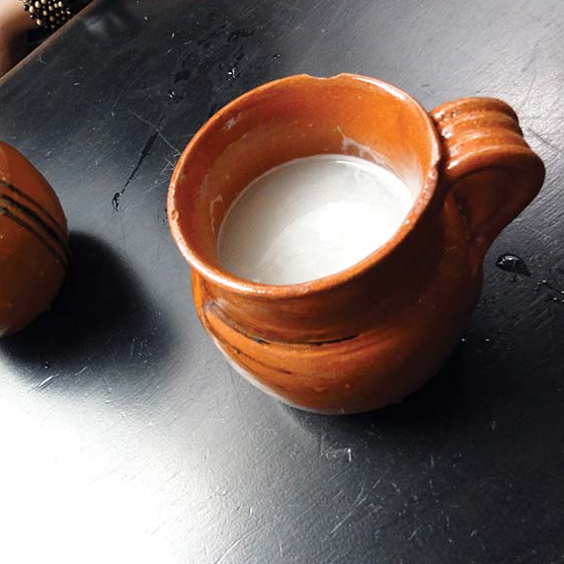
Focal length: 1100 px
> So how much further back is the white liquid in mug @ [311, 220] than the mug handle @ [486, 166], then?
6.3 centimetres
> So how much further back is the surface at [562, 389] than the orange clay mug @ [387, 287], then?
5.7 centimetres
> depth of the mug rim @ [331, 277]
34.8 centimetres
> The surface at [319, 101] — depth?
40.7 centimetres
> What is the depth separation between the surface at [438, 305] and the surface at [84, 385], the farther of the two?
12.9 centimetres
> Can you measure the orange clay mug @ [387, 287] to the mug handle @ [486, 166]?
5.0 centimetres
